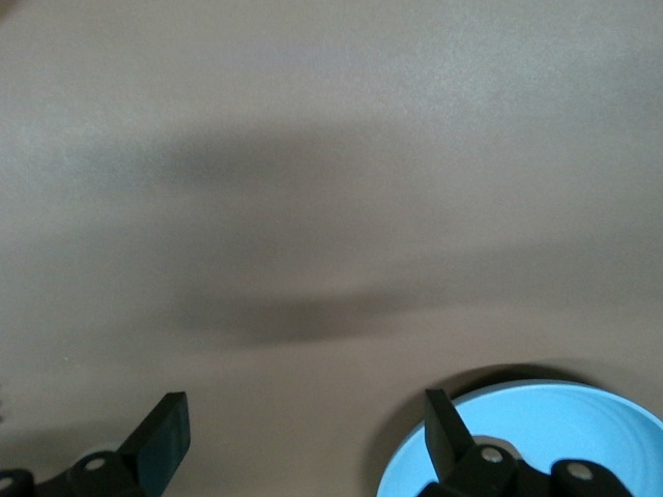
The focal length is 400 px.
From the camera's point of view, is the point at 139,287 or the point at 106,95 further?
the point at 139,287

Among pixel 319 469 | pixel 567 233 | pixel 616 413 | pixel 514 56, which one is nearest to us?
pixel 514 56

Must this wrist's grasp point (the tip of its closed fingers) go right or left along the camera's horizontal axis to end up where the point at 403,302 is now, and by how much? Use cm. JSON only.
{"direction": "right", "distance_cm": 5.3}

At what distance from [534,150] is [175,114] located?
0.193 meters

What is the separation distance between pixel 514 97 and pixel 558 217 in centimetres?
7.1

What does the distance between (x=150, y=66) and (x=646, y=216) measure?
28.0 centimetres

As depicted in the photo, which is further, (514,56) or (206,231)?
(206,231)

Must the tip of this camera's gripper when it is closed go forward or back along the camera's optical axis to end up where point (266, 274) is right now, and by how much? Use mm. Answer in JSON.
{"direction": "forward", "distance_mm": 78}

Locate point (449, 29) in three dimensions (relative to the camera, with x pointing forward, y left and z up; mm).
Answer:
(196, -57, 109)

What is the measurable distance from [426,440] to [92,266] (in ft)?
0.712

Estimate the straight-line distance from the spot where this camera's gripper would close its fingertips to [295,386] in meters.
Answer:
0.106

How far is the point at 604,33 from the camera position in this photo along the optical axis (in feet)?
0.634

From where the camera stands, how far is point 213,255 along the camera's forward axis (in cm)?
23.9

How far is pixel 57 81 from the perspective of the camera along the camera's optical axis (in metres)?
0.214

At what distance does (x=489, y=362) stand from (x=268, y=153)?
185mm

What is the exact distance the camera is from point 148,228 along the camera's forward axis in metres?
0.236

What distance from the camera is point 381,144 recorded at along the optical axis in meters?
0.215

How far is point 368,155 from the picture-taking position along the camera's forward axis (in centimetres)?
21.7

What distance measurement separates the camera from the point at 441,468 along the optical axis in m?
0.123

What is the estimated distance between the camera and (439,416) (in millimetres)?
127

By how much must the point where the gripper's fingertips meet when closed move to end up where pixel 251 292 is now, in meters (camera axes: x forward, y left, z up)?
(0.082, 0.040, 0.034)

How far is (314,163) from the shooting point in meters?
0.220

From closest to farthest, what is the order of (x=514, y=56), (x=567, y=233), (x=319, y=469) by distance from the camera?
1. (x=514, y=56)
2. (x=567, y=233)
3. (x=319, y=469)

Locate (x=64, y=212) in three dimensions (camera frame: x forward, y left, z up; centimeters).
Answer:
(23.6, 16.0, 2.2)

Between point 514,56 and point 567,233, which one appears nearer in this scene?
point 514,56

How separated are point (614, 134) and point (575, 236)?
0.057 m

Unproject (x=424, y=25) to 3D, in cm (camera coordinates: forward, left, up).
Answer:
(19.6, -4.5, 11.1)
